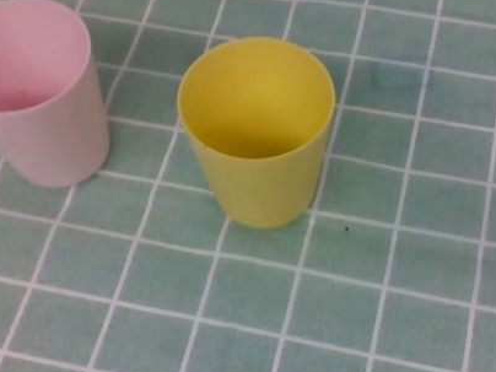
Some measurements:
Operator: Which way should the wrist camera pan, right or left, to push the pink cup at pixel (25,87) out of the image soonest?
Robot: right
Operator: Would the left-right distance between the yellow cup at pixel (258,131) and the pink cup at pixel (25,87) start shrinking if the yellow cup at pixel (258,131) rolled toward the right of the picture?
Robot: no
